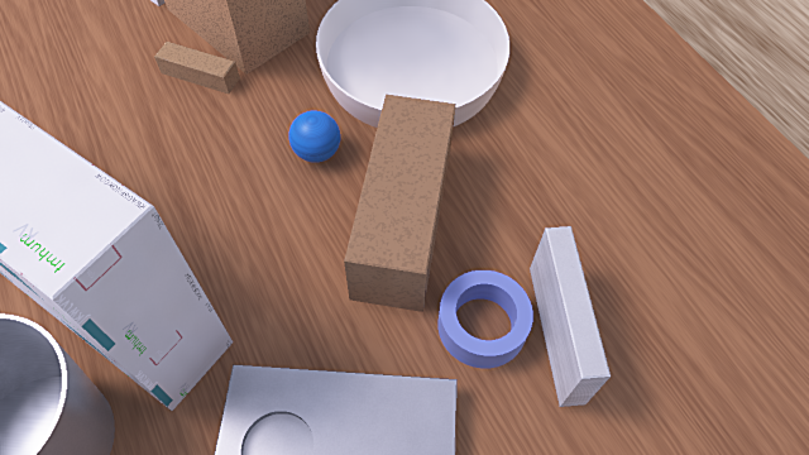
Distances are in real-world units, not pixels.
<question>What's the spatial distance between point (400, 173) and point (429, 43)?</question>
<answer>approx. 15.4 centimeters</answer>
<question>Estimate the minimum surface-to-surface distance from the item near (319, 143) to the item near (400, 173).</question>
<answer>approx. 2.6 centimeters</answer>
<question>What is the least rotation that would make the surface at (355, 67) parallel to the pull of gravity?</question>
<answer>approx. 90°</answer>
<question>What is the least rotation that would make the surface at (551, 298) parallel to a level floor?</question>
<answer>approx. 90°</answer>
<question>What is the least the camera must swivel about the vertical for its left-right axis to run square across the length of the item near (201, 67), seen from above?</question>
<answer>approx. 71°</answer>
